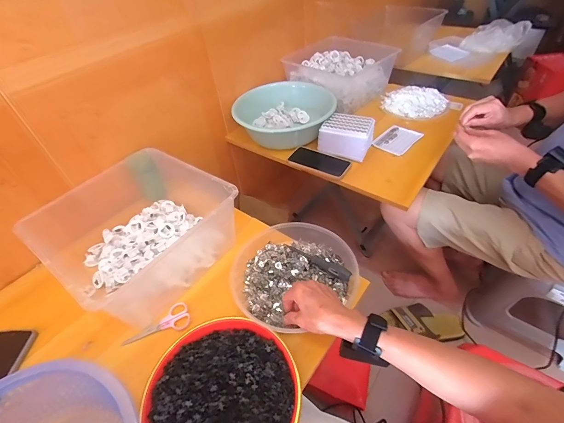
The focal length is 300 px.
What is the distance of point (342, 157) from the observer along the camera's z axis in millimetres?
815

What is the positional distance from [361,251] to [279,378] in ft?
2.68

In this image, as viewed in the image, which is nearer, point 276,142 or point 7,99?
point 7,99

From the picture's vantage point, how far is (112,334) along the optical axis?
534mm

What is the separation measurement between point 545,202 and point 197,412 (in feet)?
2.60

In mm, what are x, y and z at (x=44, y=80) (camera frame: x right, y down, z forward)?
(-436, -241, 545)

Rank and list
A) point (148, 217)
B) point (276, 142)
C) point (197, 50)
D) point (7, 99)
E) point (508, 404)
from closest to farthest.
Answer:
point (508, 404) < point (7, 99) < point (148, 217) < point (197, 50) < point (276, 142)

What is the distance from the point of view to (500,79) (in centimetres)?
164.2

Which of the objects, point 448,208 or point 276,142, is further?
point 276,142

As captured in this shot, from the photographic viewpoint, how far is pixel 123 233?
0.66 m

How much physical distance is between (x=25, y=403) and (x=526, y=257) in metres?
0.96

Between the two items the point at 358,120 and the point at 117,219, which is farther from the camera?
the point at 358,120

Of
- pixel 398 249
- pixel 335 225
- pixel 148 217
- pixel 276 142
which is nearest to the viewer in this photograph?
pixel 148 217

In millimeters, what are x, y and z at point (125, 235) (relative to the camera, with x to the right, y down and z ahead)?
(-350, 53, 665)

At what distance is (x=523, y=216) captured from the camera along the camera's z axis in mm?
697

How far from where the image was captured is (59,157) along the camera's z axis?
1.999 feet

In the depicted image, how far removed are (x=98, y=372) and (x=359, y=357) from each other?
0.35 meters

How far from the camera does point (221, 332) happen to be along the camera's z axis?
494 millimetres

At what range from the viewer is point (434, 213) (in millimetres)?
747

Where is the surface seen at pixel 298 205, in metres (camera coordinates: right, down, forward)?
(0.070, -0.024, 1.263)

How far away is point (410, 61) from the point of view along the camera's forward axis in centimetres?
119.1

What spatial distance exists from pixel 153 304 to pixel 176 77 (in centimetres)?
56.3

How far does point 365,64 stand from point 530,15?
149.3 centimetres
